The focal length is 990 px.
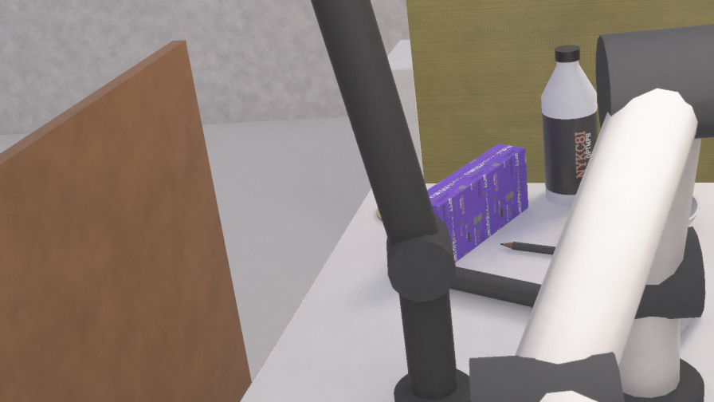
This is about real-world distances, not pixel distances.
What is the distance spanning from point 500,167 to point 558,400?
26.81 inches

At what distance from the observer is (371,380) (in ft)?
3.080

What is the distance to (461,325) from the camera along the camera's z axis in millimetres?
1008

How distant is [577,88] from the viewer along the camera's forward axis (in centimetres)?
118.0

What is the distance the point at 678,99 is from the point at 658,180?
0.192 feet

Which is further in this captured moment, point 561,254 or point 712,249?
point 712,249

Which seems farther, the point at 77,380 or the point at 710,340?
the point at 77,380

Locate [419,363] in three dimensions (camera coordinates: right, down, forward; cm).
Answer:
(5.2, 13.5, 82.8)

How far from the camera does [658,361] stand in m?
0.793

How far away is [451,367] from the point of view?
836 millimetres

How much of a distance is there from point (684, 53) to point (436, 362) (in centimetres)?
33.7

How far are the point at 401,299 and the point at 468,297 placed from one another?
256 millimetres

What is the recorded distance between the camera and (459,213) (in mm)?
1120

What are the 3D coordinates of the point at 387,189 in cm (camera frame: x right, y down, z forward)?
(2.4, -0.9, 76.3)

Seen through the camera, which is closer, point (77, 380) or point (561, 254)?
point (561, 254)

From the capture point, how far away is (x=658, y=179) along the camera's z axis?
588mm

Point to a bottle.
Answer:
[567,126]

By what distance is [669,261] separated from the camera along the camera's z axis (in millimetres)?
740

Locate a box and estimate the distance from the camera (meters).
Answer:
[481,197], 1.152 meters
